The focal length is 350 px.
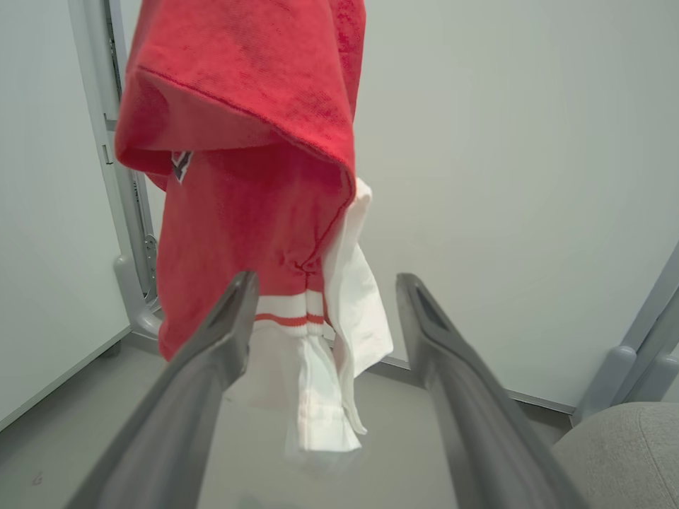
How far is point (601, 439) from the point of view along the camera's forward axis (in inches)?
14.38

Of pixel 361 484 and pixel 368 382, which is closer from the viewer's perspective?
pixel 361 484

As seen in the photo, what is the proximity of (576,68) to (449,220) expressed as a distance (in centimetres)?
26.5

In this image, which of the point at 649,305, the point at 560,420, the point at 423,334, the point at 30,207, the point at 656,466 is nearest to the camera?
the point at 423,334

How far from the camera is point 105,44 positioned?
0.56 metres

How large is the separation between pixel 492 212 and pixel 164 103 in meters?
0.55

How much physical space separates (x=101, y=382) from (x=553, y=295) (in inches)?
35.37

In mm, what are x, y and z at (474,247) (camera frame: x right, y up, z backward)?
(228, 11, -608)

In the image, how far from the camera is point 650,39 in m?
0.44

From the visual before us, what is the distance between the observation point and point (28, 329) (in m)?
0.52

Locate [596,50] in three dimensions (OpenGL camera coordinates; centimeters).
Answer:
(33.3, 26.5, -45.8)

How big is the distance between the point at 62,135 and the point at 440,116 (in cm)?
59.6

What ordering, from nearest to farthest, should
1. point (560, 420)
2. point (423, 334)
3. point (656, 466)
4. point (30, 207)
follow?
point (423, 334) < point (656, 466) < point (30, 207) < point (560, 420)

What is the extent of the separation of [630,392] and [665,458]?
0.39 m

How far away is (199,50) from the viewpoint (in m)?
0.11

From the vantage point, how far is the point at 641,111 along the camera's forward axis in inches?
18.62

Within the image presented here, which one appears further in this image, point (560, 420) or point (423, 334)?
point (560, 420)

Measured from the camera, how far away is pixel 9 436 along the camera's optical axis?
0.57 metres

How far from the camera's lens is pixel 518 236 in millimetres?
580

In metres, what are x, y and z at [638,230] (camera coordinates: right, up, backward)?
(0.440, 0.035, -0.531)

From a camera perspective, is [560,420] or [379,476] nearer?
[379,476]

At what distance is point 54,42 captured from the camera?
0.47m

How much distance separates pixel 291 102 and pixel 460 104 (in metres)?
0.49
